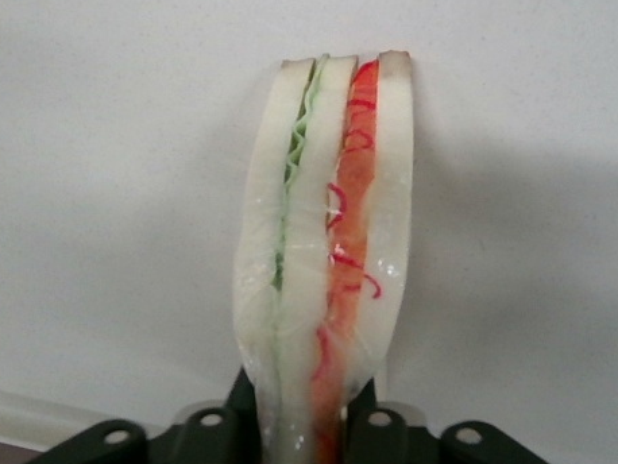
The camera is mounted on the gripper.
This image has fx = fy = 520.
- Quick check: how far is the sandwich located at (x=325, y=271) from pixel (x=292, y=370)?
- 2.5 cm
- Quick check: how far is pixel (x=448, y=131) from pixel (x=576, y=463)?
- 15.8 cm
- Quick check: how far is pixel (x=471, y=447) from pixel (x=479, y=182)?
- 11.3 cm
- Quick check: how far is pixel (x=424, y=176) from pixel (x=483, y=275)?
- 4.7 cm
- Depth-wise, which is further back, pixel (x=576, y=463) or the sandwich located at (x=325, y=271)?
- pixel (x=576, y=463)
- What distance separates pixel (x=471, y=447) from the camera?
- 10.4 cm
